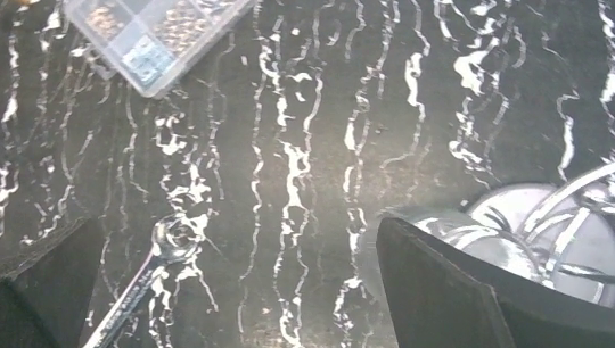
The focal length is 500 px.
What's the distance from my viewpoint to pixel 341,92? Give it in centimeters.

49.7

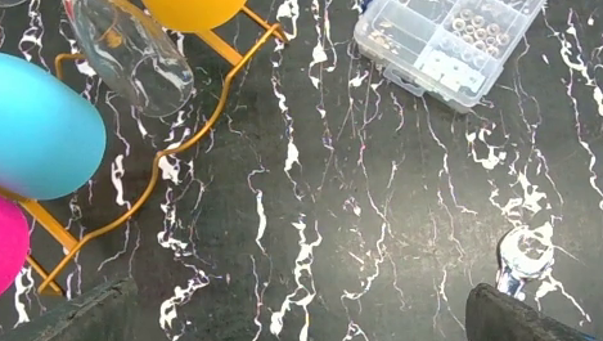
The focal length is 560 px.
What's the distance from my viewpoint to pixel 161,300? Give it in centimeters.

53.1

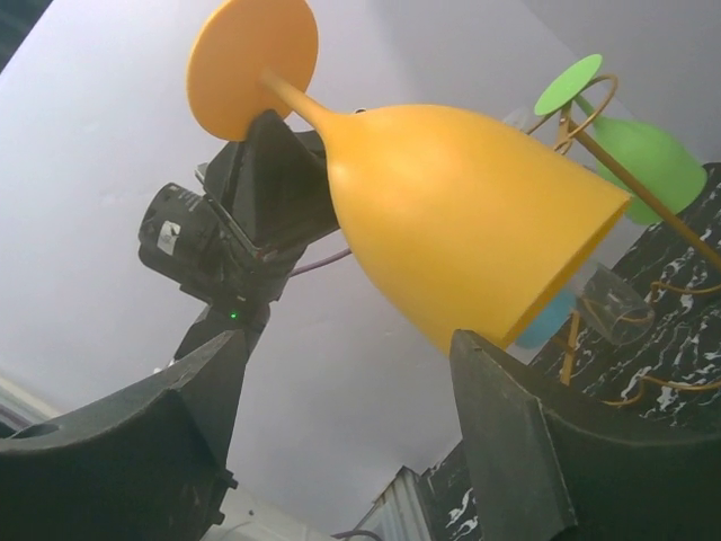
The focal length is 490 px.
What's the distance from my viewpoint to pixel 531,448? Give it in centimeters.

8.2

